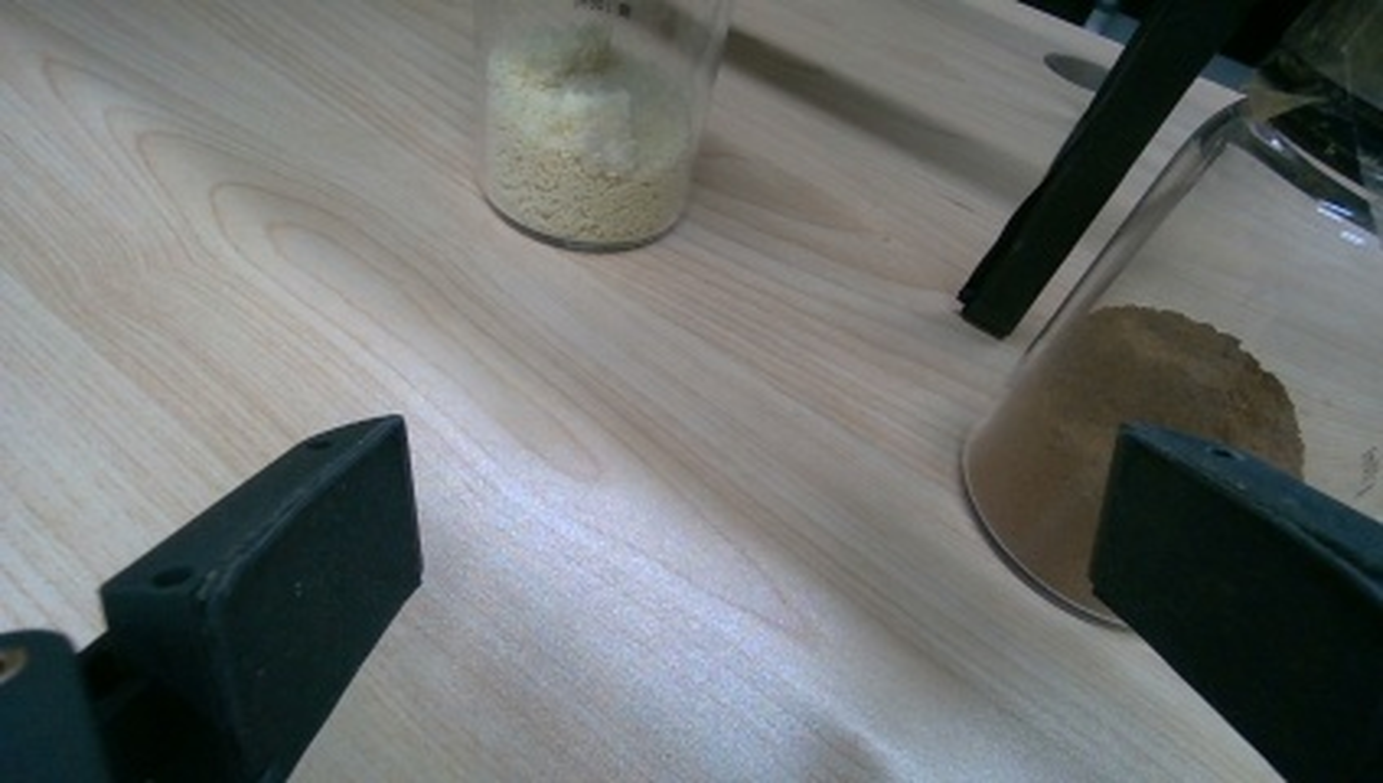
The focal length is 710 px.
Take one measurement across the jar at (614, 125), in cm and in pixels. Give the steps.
Actual size: about 5.3 cm
Edge pixels: (484, 125), (699, 125)
Apparent size = 699 - 484 = 215 px
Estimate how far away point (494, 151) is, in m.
0.18
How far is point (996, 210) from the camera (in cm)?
24.6
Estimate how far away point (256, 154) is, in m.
0.18
